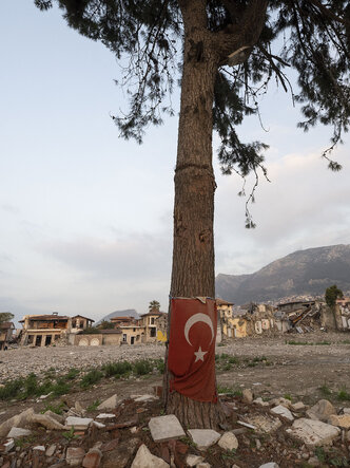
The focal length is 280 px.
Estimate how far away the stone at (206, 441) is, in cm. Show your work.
Opposite edges: (187, 433), (220, 434)
Real size ≈ 28.1 cm
Apparent size = sqrt((220 - 187)^2 + (434 - 433)^2) = 33 px
Distance from the camera = focal length * real size / apparent size = 280 * 28.1 / 33 = 238.4 cm
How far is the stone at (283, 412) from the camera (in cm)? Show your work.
Opposite edges: (270, 408), (294, 419)
Real size ≈ 28.7 cm
Apparent size = sqrt((294 - 270)^2 + (419 - 408)^2) = 26 px
Distance from the camera = focal length * real size / apparent size = 280 * 28.7 / 26 = 309.1 cm
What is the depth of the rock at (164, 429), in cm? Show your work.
Opposite edges: (149, 430), (181, 425)
Real size ≈ 27.8 cm
Apparent size = sqrt((181 - 149)^2 + (430 - 425)^2) = 32 px
Distance from the camera = focal length * real size / apparent size = 280 * 27.8 / 32 = 243.2 cm
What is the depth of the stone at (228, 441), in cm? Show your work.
Opposite edges: (217, 442), (238, 442)
Real size ≈ 17.8 cm
Apparent size = 238 - 217 = 21 px
Distance from the camera = focal length * real size / apparent size = 280 * 17.8 / 21 = 237.3 cm
